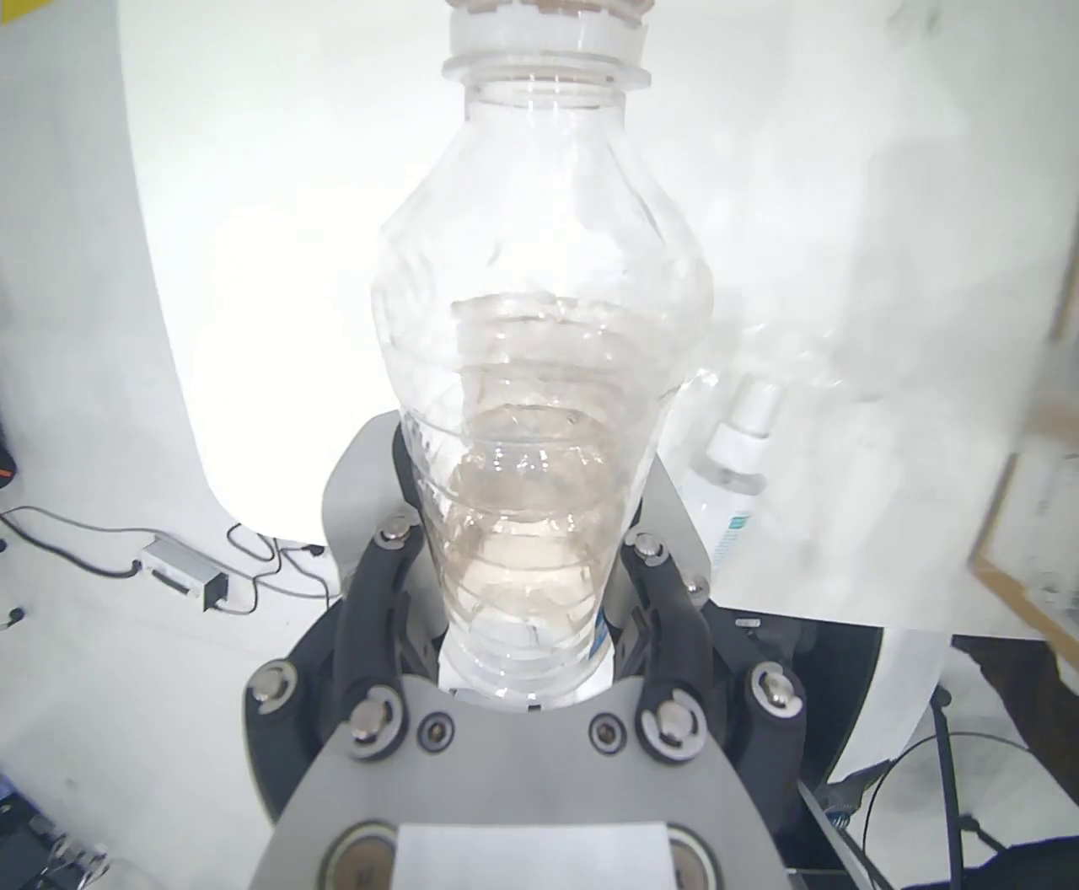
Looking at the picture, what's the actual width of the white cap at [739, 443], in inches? 0.8 inches
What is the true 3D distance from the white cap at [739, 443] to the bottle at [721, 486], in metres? 0.023 metres
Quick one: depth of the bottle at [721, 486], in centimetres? 19.7 centimetres
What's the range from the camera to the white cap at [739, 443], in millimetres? 194 millimetres
